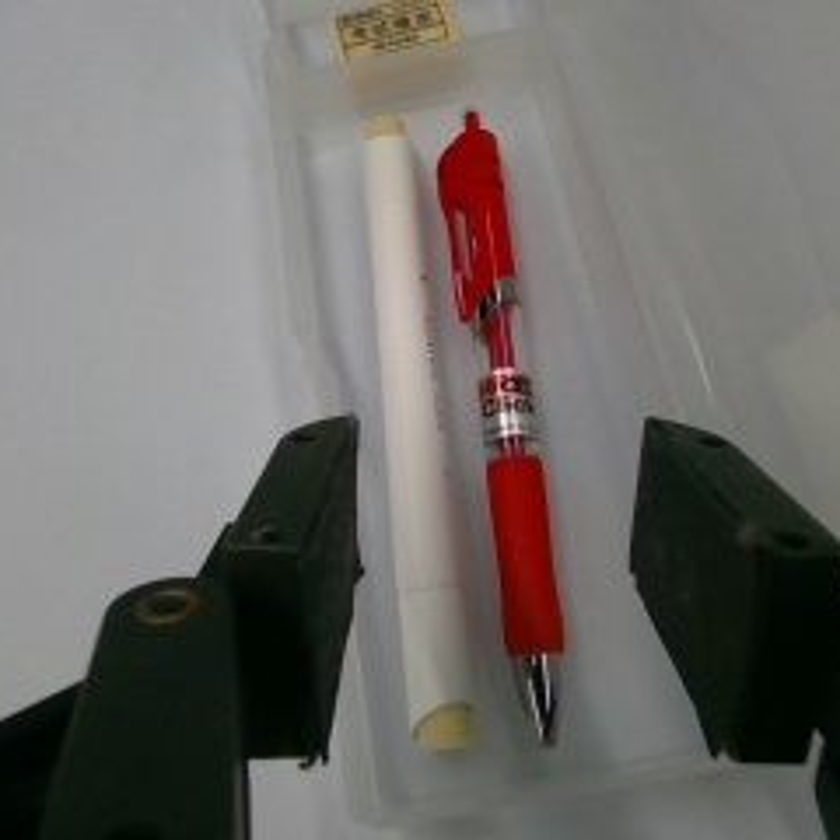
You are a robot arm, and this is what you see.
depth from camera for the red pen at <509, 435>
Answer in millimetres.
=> 156 mm.
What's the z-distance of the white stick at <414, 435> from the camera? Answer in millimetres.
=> 163 mm.
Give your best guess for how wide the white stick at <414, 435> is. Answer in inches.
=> 0.5 in.
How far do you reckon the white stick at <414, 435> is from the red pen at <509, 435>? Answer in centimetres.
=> 2.0 cm.
